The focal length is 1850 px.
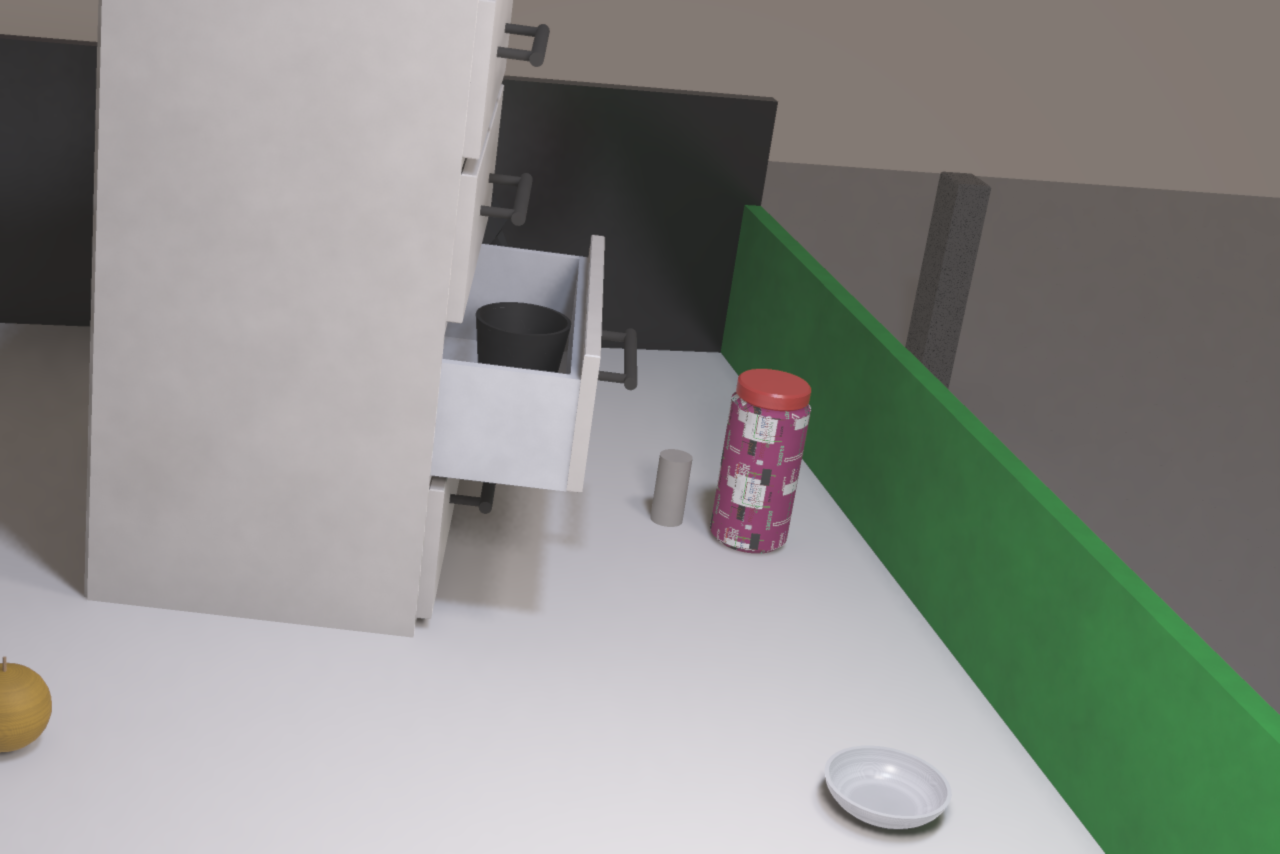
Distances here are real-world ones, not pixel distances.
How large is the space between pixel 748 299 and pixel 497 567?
1.967 feet

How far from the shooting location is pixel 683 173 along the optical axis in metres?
2.032

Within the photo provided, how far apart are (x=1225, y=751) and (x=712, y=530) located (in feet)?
1.983

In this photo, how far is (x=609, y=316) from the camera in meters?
2.079

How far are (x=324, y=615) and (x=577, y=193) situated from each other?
2.405 ft

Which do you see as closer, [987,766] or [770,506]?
[987,766]

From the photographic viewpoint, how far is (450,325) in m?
1.664

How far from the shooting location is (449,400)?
1.372 m

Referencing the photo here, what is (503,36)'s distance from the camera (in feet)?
4.781

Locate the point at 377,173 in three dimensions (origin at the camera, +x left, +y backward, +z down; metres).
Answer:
(0.184, -1.290, -0.177)

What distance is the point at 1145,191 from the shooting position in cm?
661.0

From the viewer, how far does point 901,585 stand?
1627mm

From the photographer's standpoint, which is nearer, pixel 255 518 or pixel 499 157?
pixel 255 518

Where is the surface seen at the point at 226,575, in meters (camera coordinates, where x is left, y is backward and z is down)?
(0.316, -1.409, 0.113)

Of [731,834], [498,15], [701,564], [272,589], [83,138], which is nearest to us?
[731,834]

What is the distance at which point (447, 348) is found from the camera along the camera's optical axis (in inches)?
64.59

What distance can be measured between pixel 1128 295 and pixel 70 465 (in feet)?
13.789
